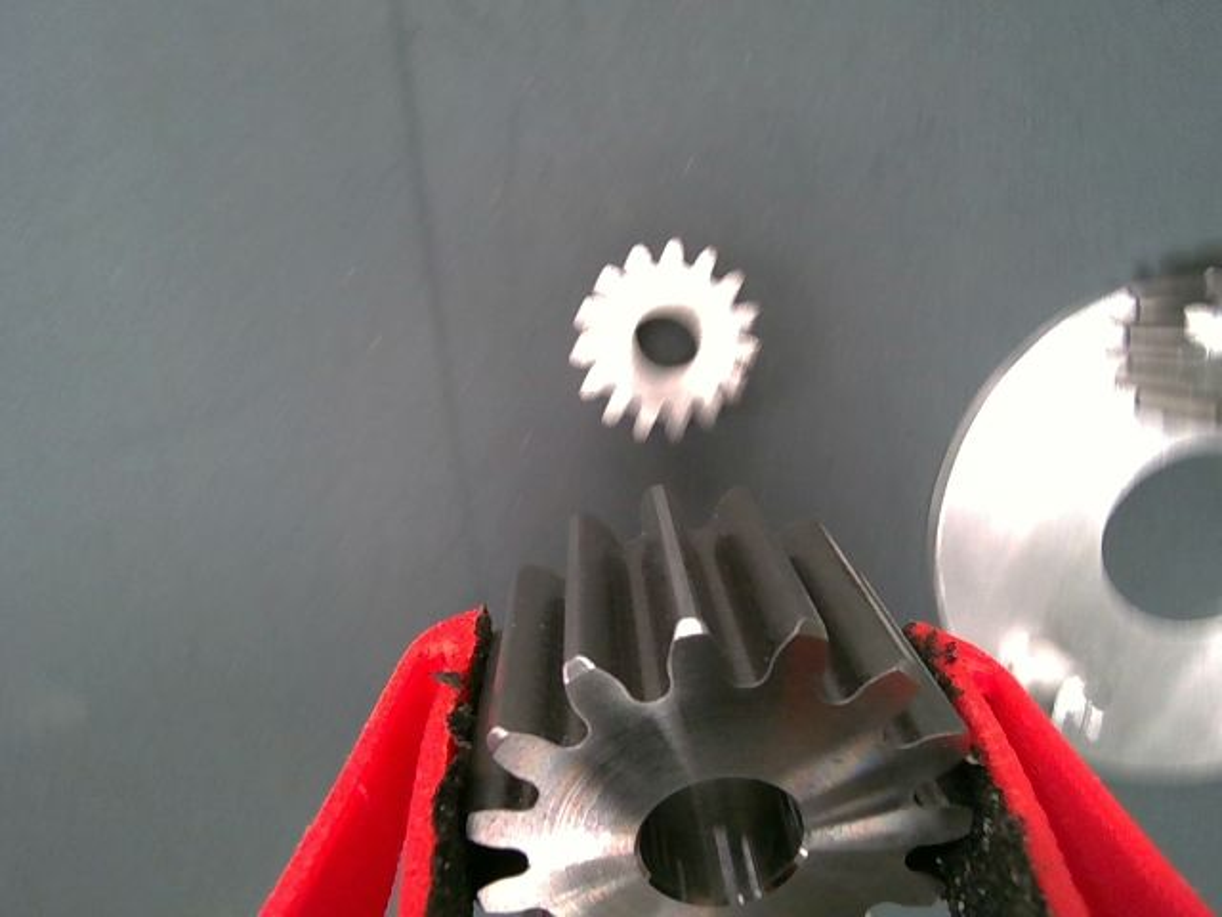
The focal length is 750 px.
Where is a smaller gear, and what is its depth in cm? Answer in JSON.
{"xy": [673, 291], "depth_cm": 19.6}
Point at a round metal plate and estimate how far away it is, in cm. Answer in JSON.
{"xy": [1110, 396], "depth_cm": 19.7}
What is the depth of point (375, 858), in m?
0.065
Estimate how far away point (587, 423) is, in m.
0.205
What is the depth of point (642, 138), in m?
0.192
